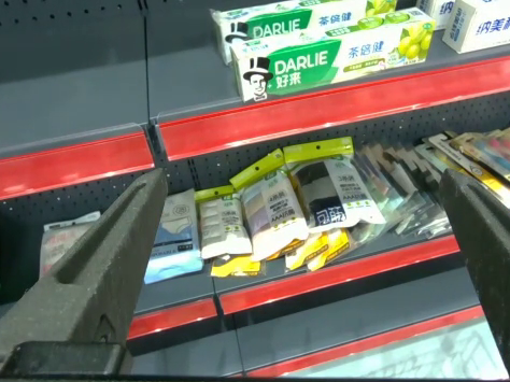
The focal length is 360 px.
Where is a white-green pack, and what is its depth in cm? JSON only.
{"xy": [286, 64], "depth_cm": 36.1}
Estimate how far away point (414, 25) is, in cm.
38.0
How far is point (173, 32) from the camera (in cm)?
51.6
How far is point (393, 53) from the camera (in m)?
0.40
